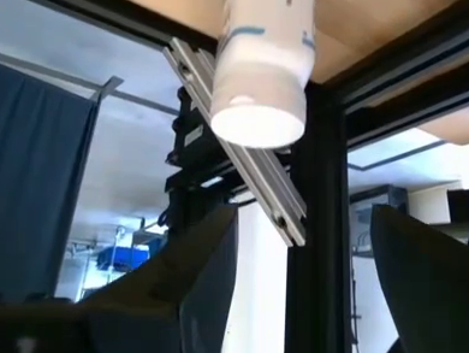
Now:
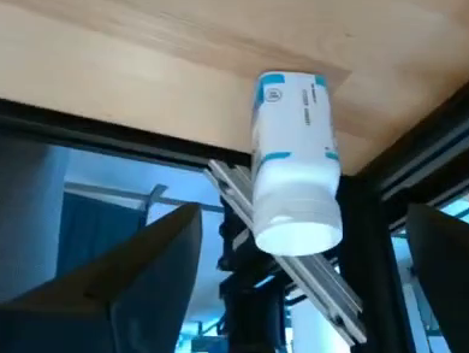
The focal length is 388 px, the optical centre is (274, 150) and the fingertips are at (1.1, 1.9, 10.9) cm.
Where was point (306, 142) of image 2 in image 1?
[283, 23]
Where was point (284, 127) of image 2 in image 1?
[262, 1]
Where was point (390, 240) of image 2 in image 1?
[346, 156]
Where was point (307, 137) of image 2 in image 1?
[285, 18]
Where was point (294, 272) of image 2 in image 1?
[243, 169]
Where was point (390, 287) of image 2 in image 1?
[337, 202]
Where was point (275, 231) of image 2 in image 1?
[234, 113]
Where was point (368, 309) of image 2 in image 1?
[312, 216]
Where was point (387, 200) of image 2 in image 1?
[350, 114]
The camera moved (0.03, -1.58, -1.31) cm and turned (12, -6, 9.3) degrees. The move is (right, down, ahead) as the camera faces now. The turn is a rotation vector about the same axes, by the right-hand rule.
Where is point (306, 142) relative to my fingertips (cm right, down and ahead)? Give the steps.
Same point in image 1: (283, 23)
Lens distortion: small
Corrected for the turn = (283, 23) rotated by (-12, 6, -9.3) degrees = (309, 105)
Disparity in y = 105 − 142 = -37 px
Pixels from centre = 105 − 150 = -45 px
Depth = (focal length × move down − pixels from centre × move ahead) ÷ disparity = (388 × (-1.58) − (-45) × (-1.31)) ÷ (-37) = (-613.04 − 58.95) ÷ (-37) = -671.99 ÷ (-37) = 18.2 cm
Right of the camera = (x − centre x) × depth ÷ focal length = (306 − 274) × 18.2 ÷ 388 = 1.5 cm
Down from the camera = (y − centre y) × depth ÷ focal length = (142 − 150) × 18.2 ÷ 388 = -0.4 cm
From the fingertips = (right, down, depth) − fingertips = (1.5, -0.4, 18.2) − (1.1, 1.9, 10.9) = (0.4, -2.3, 7.3) cm
Would closing now pinch that exact spot? no
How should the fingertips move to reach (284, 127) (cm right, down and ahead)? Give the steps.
Same point in image 1: (262, 1)
Lens distortion: small
Corrected for the turn = (262, 1) rotated by (-12, 6, -9.3) degrees = (286, 89)
Disparity in y = 89 − 127 = -38 px
Pixels from centre = 89 − 150 = -61 px
Depth = (focal length × move down − pixels from centre × move ahead) ÷ disparity = (388 × (-1.58) − (-61) × (-1.31)) ÷ (-38) = (-613.04 − 79.91) ÷ (-38) = -692.95 ÷ (-38) = 18.2 cm
Right of the camera = (x − centre x) × depth ÷ focal length = (284 − 274) × 18.2 ÷ 388 = 0.5 cm
Down from the camera = (y − centre y) × depth ÷ focal length = (127 − 150) × 18.2 ÷ 388 = -1.1 cm
From the fingertips = (right, down, depth) − fingertips = (0.5, -1.1, 18.2) − (1.1, 1.9, 10.9) = (-0.6, -3.0, 7.3) cm
Would closing now pinch that exact spot? no
